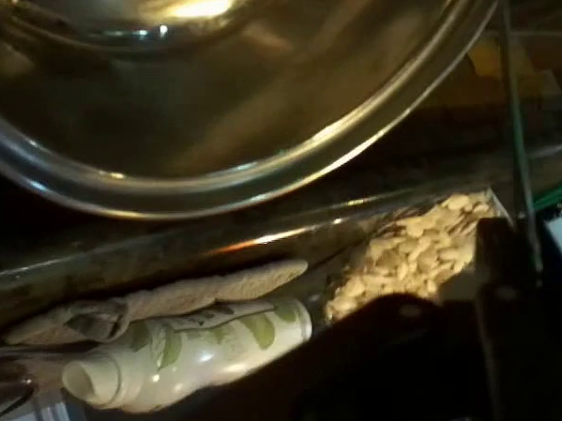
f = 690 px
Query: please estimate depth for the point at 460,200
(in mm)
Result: 505 mm or so.
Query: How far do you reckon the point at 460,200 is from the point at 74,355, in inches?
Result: About 11.1 in apart.
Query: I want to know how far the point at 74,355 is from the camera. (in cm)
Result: 37.9 cm, roughly.
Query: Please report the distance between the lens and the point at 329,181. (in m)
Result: Around 0.437 m.
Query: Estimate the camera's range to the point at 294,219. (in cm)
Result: 41.2 cm or so.
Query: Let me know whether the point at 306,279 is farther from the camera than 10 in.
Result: yep
